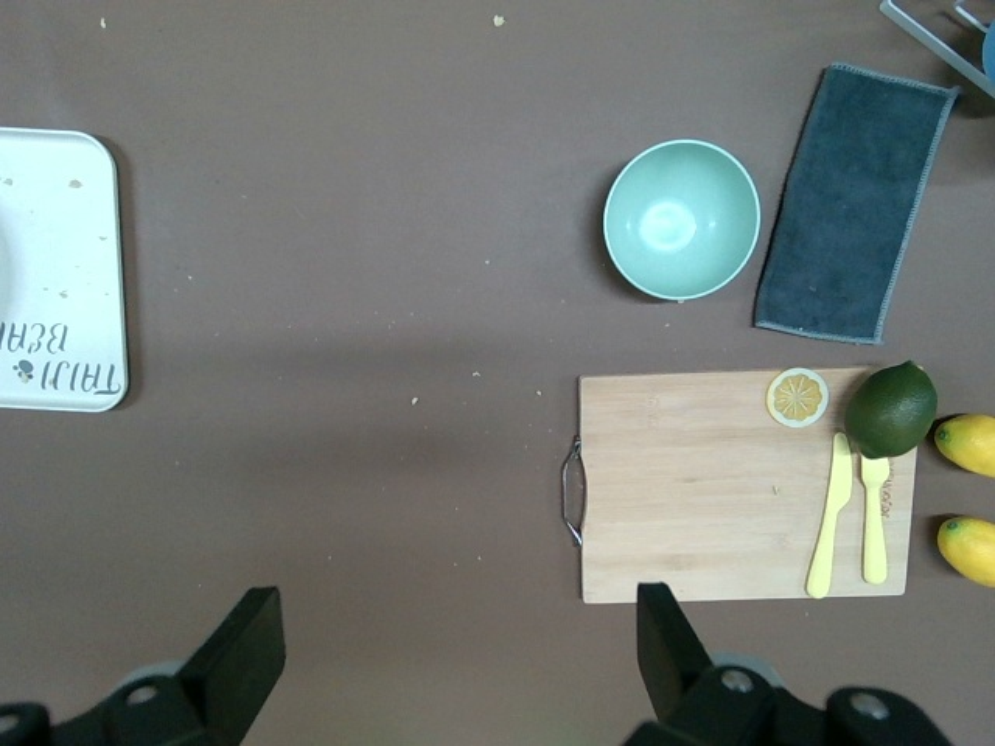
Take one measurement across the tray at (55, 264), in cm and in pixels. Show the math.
Real size ≈ 26.6 cm
Opposite edges: (64, 131), (64, 409)
Size in the image = 409 − 131 = 278 px
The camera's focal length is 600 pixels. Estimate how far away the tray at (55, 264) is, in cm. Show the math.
Distance = focal length × real size ÷ size in the image = 600 × 26.6 ÷ 278 = 57.4 cm
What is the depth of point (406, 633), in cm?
63.4
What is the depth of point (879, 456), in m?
0.537
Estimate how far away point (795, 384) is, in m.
0.567
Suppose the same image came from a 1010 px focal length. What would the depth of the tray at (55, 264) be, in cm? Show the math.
Distance = focal length × real size ÷ size in the image = 1010 × 26.6 ÷ 278 = 96.6 cm
